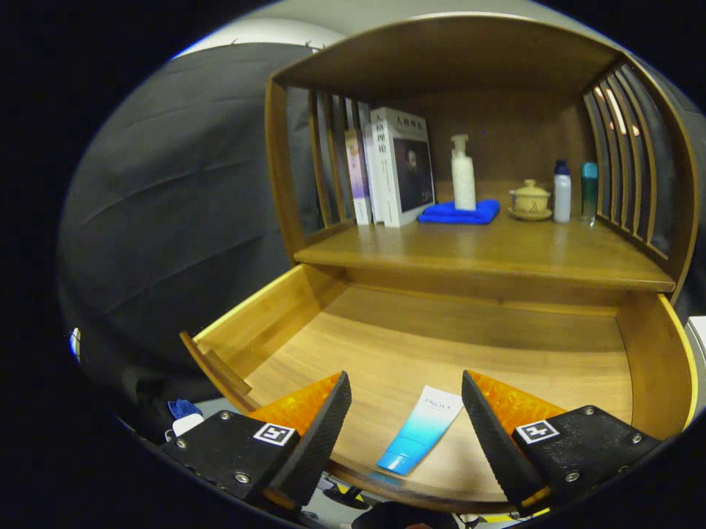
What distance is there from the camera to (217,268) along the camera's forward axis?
81.9 cm

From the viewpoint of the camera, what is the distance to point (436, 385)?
0.218 meters

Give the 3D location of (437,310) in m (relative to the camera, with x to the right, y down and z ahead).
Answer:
(0.129, 0.082, 0.348)

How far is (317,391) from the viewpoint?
11.7 centimetres

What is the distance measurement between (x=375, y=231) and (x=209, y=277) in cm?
71.2

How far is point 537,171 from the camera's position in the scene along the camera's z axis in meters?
0.374

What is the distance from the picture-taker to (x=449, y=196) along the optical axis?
0.518 meters

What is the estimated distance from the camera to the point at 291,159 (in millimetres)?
899

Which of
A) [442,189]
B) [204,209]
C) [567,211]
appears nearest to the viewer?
[567,211]

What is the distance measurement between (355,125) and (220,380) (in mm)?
591

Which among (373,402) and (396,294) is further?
(396,294)

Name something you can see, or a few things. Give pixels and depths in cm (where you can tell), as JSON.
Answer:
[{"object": "wooden drawer", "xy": [632, 368]}, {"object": "pump bottle", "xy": [464, 175], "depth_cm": 39.6}, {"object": "lidded cup", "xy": [530, 198], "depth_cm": 32.0}, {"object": "white-and-blue squeeze tube", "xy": [421, 430], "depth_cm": 15.6}, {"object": "cloth", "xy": [460, 214], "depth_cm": 39.1}]

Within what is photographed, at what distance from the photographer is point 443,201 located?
531 mm

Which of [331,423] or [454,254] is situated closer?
[331,423]

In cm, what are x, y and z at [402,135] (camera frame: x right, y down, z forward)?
(8.0, -28.7, 39.5)

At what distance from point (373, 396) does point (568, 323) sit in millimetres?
287

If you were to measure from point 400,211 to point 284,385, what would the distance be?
37.1 cm

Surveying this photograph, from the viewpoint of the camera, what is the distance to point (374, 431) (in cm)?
17.9
